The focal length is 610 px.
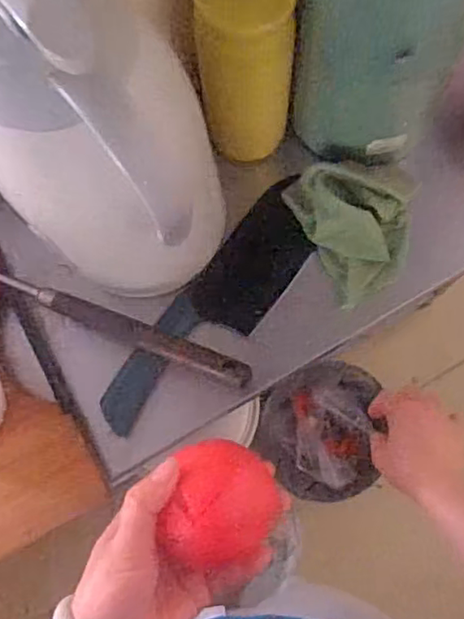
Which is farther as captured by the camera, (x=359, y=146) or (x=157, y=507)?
(x=359, y=146)

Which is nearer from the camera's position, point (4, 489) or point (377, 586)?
point (4, 489)

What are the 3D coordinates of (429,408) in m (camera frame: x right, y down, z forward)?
(0.166, 0.083, 0.493)

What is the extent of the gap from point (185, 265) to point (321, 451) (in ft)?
1.99

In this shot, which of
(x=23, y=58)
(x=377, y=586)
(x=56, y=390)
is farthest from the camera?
(x=377, y=586)

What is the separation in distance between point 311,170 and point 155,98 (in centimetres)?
21.1

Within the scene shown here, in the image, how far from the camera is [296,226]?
0.52 m

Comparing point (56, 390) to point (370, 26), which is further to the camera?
point (56, 390)

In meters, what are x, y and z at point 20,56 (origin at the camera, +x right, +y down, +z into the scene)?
(-0.083, -0.100, 0.269)

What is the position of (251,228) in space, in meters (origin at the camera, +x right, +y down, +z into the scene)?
(0.018, -0.067, 0.528)

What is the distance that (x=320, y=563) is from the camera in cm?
114.1

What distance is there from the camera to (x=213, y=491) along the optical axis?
31.4 centimetres

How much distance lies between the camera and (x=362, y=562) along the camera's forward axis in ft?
3.63

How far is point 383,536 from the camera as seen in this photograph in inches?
43.16

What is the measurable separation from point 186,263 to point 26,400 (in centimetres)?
16.4

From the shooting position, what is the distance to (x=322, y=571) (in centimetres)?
113.6

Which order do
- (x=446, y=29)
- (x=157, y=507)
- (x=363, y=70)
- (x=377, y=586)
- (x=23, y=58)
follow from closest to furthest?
(x=23, y=58) < (x=157, y=507) < (x=446, y=29) < (x=363, y=70) < (x=377, y=586)

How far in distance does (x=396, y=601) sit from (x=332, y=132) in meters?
0.90

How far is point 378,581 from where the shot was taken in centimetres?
108.1

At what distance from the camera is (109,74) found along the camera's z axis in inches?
10.84

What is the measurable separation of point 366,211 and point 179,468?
0.932 ft

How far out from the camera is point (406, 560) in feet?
3.47

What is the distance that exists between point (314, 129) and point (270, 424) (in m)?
0.60
